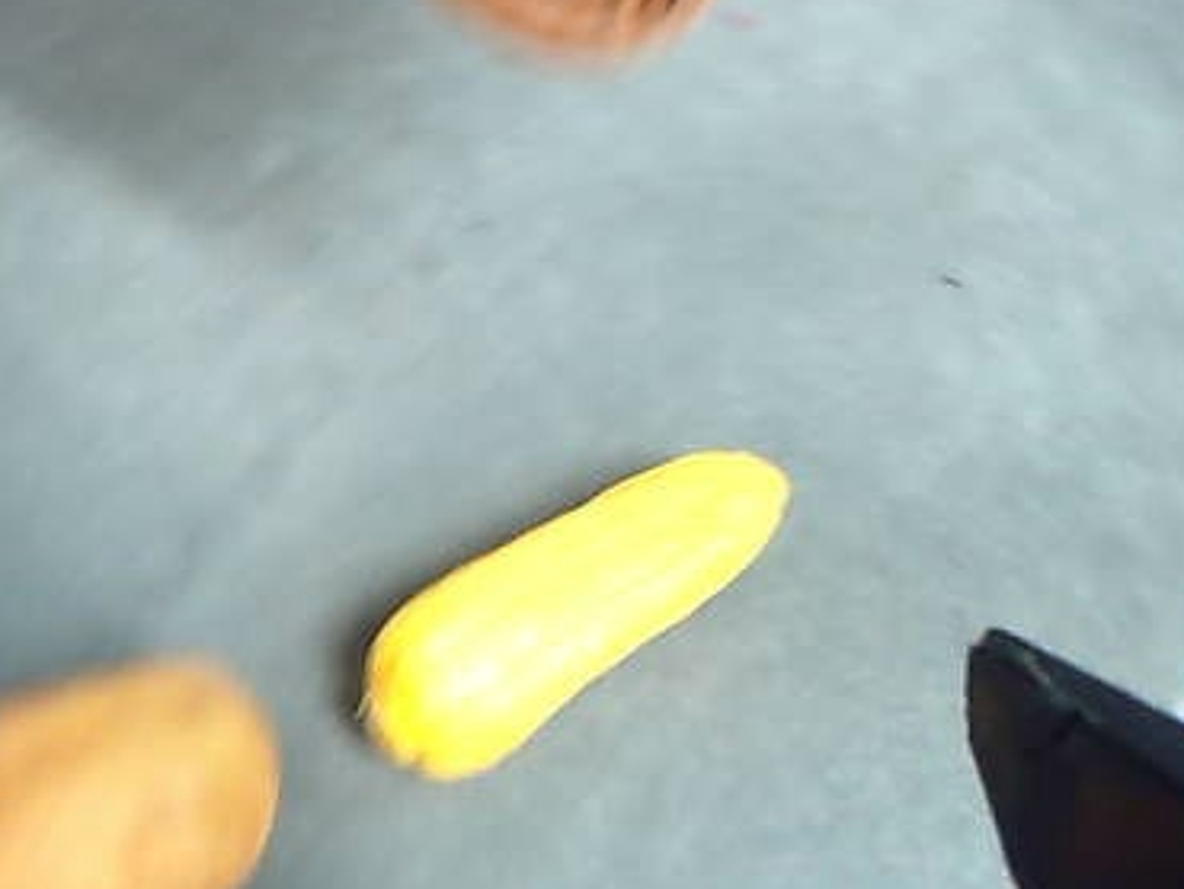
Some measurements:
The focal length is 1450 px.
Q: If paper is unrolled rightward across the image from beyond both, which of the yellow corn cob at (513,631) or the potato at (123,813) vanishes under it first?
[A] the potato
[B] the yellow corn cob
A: A
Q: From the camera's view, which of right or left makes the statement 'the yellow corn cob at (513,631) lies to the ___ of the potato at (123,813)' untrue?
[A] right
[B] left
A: B
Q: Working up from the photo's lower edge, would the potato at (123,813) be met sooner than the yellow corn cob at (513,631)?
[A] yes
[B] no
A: A
